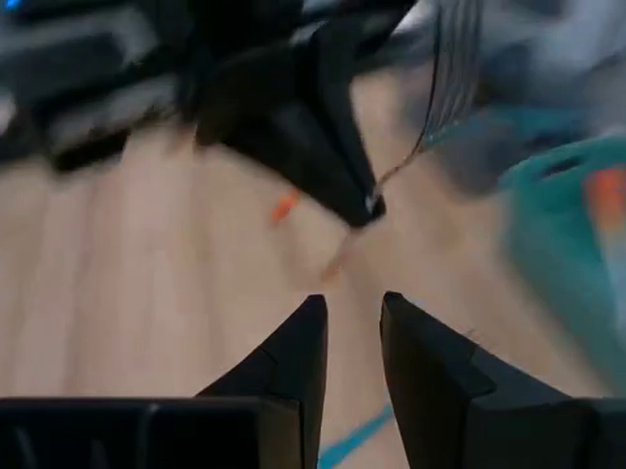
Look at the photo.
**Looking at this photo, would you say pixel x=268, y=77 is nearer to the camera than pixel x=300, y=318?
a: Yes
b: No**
b

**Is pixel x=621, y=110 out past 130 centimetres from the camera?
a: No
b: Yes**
b

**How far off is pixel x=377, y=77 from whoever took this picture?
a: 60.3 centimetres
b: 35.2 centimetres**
a

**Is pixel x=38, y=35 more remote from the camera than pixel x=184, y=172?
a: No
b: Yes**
a

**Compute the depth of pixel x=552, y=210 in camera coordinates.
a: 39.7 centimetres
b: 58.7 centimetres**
a

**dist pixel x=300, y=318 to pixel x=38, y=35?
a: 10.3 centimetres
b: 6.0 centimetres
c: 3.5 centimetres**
a

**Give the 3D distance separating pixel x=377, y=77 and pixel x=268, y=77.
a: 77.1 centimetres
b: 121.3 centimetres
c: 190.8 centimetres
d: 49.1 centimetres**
d

